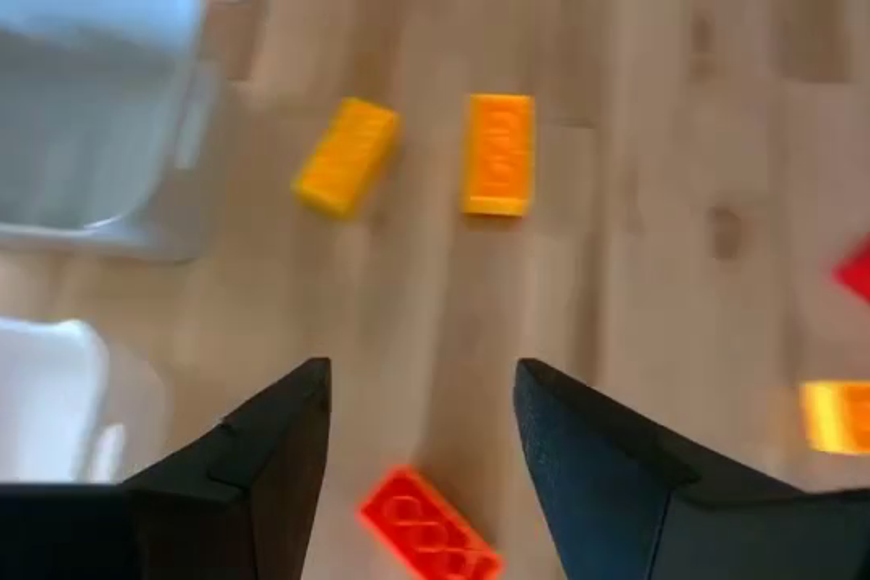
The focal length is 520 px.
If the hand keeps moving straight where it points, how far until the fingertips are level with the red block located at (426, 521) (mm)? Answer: 91 millimetres
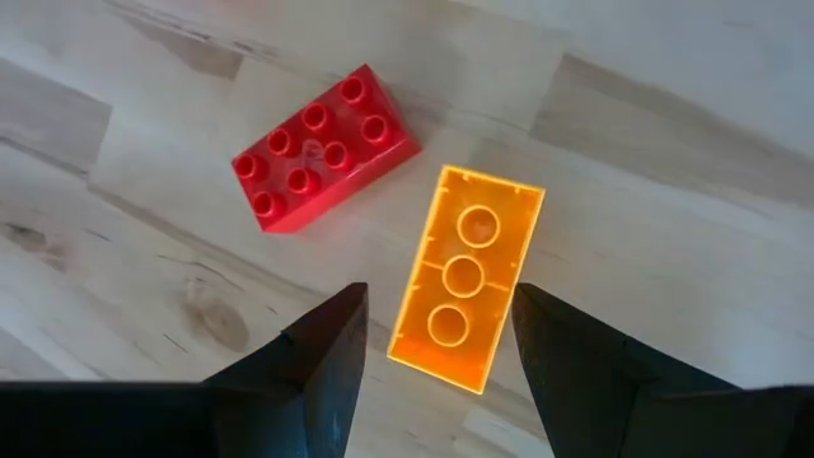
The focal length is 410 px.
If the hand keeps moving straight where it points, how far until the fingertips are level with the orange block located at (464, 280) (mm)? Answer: 21 millimetres
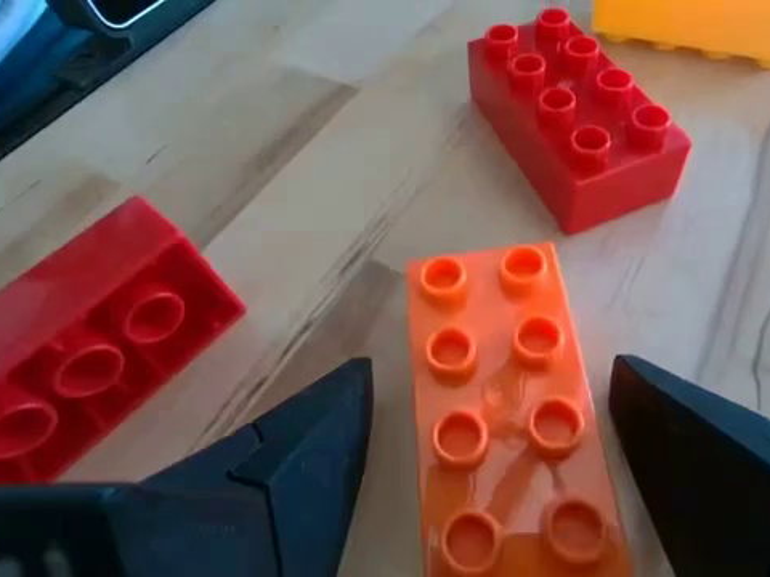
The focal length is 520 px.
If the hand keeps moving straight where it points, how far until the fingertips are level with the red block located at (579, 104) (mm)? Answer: 42 millimetres
